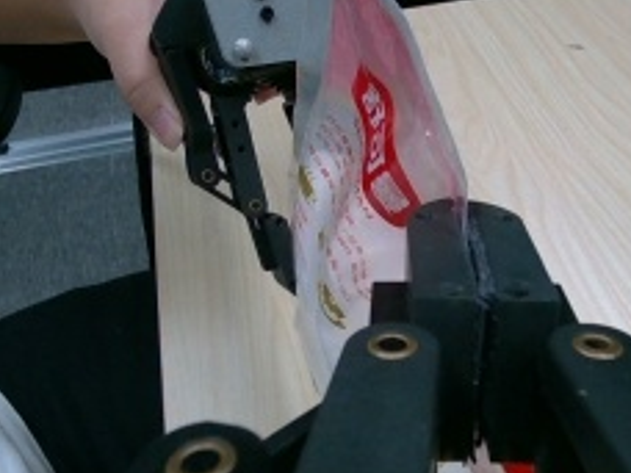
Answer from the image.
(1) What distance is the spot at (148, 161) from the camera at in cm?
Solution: About 48.1 centimeters from the camera.
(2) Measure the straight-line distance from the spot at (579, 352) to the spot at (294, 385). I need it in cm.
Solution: Around 28.4 centimeters.
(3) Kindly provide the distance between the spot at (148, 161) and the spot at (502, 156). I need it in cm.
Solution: Around 27.0 centimeters, point to point.
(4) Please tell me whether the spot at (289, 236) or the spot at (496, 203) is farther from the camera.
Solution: It would be the spot at (496, 203).
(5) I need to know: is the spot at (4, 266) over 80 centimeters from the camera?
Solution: yes
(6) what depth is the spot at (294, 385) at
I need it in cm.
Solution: The spot at (294, 385) sits about 34.0 centimeters away.
